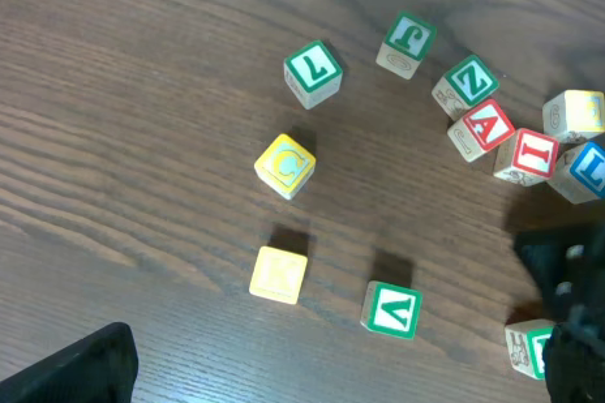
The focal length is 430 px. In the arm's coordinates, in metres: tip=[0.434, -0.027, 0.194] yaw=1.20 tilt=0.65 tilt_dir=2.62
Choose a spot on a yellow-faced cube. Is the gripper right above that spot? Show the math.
Yellow-faced cube: pixel (286, 164)
Spot straight below the gripper: (303, 302)
Offset right in the image ≈ -0.014 m
Offset up in the image ≈ 0.088 m
Image right, in the arm's axes = (cos(yaw), sin(yaw)) = (cos(1.20), sin(1.20)) = (0.362, 0.932)
Image up, in the arm's axes = (-sin(yaw), cos(yaw)) = (-0.932, 0.362)
Move = offset right × image right + offset up × image up = -0.014 × (0.362, 0.932) + 0.088 × (-0.932, 0.362) = (-0.087, 0.019) m
New position = tip + move = (0.434, -0.027) + (-0.087, 0.019) = (0.347, -0.008) m
Distance to move = √((-0.087)² + 0.019²) = 0.089 m
Lined up (within 0.02 m)? 0.089 ≥ 0.02, so no
